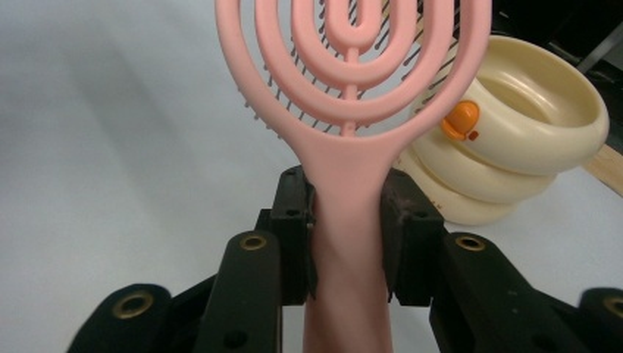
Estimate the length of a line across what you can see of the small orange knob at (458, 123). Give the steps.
True size: about 2.0 cm
Opposite edges: (448, 135), (475, 105)
Size in pixels = sqrt((475 - 448)^2 + (135 - 105)^2) = 40 px
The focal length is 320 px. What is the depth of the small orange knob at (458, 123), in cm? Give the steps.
Depth = focal length * true size / size in pixels = 320 * 2.0 / 40 = 16.0 cm
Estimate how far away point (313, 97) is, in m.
0.067
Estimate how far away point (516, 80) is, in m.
0.219
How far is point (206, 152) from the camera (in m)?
0.235
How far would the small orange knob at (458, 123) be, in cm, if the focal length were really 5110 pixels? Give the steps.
Depth = focal length * true size / size in pixels = 5110 * 2.0 / 40 = 255.5 cm
